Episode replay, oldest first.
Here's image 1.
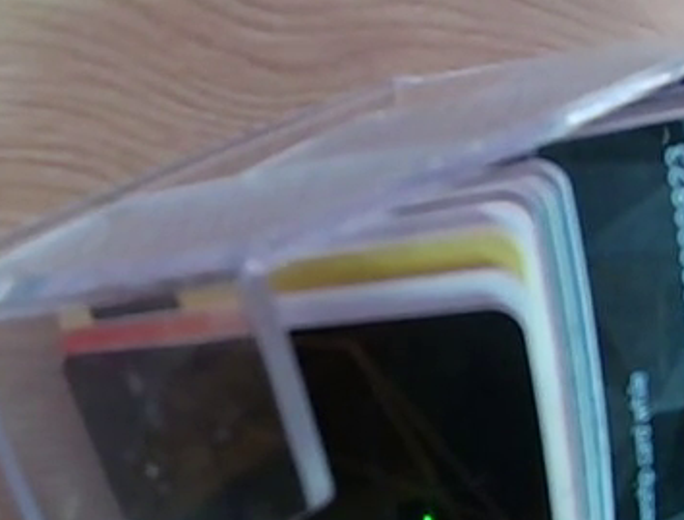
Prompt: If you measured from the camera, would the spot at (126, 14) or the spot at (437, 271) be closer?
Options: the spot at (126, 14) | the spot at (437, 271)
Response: the spot at (437, 271)

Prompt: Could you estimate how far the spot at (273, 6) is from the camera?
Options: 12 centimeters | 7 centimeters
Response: 12 centimeters

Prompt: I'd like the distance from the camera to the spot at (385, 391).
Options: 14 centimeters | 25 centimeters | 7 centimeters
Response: 7 centimeters

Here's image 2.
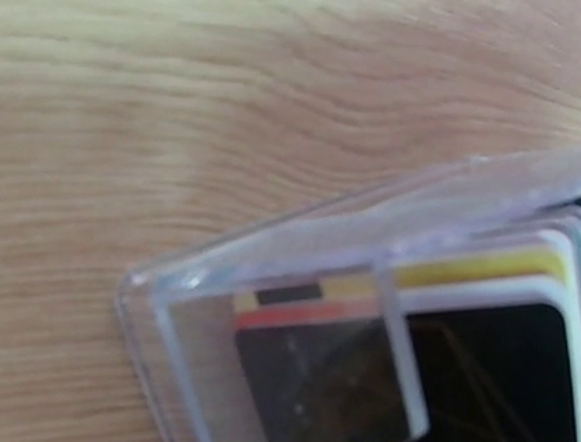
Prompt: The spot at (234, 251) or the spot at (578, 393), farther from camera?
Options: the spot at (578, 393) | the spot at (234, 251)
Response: the spot at (234, 251)

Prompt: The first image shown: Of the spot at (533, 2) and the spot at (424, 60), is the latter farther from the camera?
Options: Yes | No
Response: No

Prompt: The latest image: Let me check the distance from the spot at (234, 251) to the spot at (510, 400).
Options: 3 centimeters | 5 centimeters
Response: 5 centimeters

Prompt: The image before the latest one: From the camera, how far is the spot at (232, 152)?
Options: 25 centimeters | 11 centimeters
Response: 11 centimeters

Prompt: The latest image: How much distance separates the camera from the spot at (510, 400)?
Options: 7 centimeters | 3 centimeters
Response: 7 centimeters

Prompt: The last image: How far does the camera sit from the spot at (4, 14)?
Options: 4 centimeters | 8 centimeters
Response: 8 centimeters

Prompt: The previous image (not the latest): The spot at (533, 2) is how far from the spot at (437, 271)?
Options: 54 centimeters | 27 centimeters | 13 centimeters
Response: 13 centimeters

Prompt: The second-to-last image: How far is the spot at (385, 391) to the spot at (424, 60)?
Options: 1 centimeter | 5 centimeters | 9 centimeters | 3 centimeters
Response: 9 centimeters

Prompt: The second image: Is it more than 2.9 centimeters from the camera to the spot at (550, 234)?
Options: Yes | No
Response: Yes

